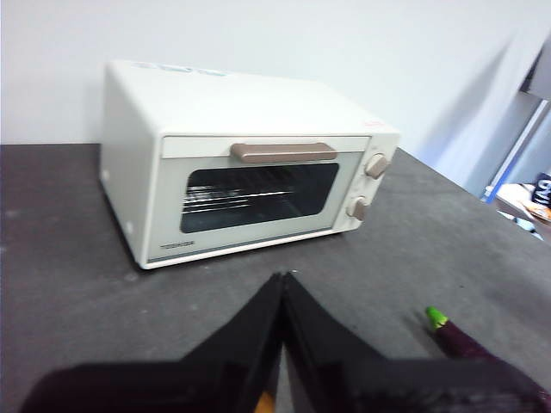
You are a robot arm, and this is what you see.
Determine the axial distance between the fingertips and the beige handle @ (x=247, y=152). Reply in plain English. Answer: Counting only the direction the gripper points, the beige handle is ahead of the jaw tips by 29.4cm.
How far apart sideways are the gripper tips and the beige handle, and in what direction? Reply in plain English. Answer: Measured left/right from the fingertips, the beige handle sits 3.7cm to the left.
